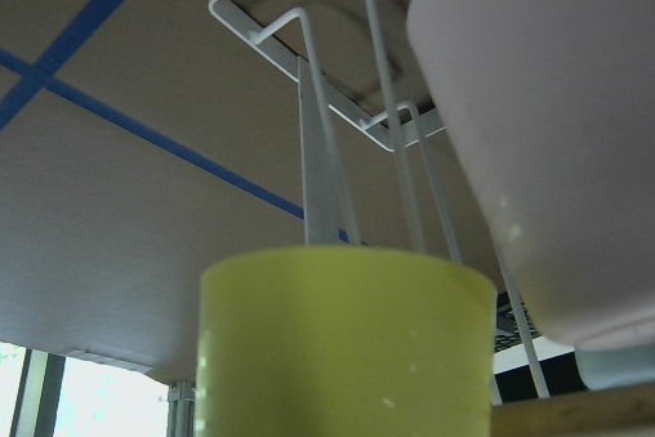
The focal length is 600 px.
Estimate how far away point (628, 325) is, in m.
0.10
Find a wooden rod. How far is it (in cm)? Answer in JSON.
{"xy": [586, 417], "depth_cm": 14.5}
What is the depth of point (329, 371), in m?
0.08
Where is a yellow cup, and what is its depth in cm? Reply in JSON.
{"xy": [339, 398], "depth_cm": 8.3}
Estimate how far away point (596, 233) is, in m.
0.10
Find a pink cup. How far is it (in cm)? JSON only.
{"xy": [560, 114], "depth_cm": 10.8}
